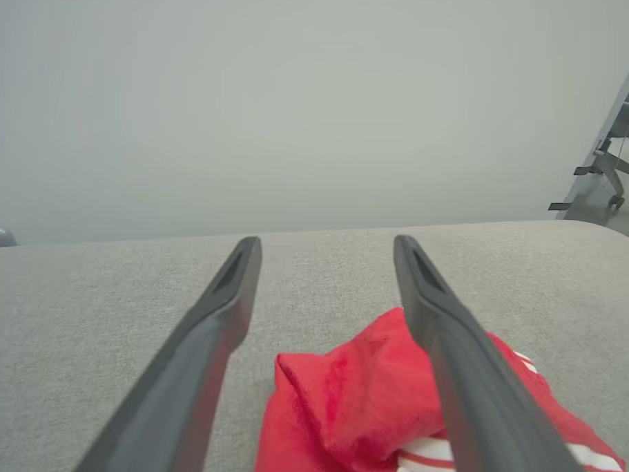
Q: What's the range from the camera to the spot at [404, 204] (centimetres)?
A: 71.6 cm
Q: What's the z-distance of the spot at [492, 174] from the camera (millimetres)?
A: 719 mm
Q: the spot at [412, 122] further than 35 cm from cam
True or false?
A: true
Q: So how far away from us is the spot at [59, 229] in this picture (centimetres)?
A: 59.8 cm
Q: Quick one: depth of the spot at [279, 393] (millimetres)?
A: 203 mm
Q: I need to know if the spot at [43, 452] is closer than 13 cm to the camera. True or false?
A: false
